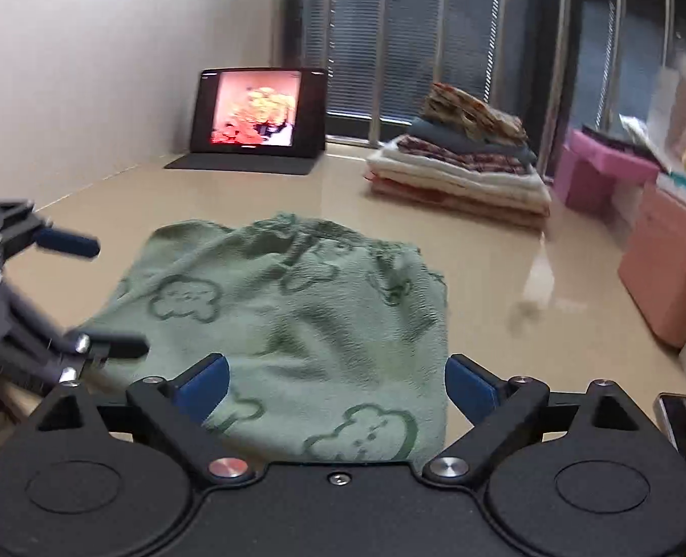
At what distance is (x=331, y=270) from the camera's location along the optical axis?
11.47 inches

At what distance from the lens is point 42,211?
1.524 ft

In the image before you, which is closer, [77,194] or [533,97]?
[77,194]

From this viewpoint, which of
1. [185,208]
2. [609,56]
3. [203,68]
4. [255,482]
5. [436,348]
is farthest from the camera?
[203,68]

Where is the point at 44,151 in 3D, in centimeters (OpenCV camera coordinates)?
(-48.9, -20.4, 44.9)

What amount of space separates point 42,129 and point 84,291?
1.194 ft

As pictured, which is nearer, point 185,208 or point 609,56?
point 185,208

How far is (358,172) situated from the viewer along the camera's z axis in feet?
2.17

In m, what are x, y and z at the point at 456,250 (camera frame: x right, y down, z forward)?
(0.134, -0.032, 0.429)

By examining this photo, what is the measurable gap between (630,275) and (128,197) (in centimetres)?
72.9

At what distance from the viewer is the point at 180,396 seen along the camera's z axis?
0.303ft

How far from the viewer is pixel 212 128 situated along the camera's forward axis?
0.73 m

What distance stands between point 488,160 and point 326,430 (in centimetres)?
46.4

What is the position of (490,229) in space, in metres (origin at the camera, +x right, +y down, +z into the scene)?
(0.203, -0.066, 0.490)

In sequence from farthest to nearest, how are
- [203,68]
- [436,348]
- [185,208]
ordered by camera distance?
[203,68] → [185,208] → [436,348]

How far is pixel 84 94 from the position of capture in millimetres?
486

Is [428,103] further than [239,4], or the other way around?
[239,4]

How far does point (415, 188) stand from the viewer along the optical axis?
542mm

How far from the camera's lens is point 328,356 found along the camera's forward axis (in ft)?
0.76

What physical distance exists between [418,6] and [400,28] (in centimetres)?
7.0

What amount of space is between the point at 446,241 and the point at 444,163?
0.14 metres

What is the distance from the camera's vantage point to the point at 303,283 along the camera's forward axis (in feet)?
0.95

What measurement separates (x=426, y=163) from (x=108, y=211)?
0.47 m
